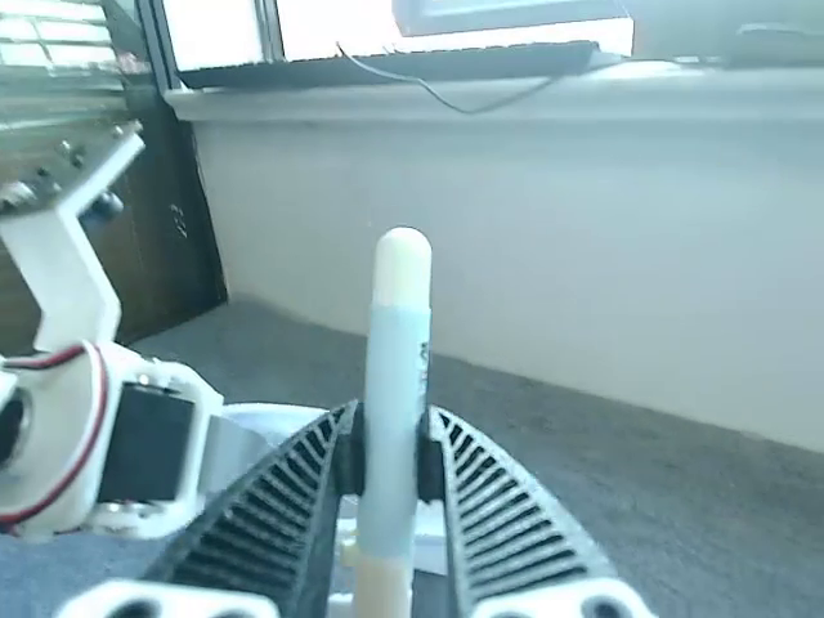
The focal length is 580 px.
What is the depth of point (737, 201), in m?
0.42
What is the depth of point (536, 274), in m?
0.53
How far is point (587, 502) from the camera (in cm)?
42.0
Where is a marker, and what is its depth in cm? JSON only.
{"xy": [402, 314], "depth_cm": 12.1}
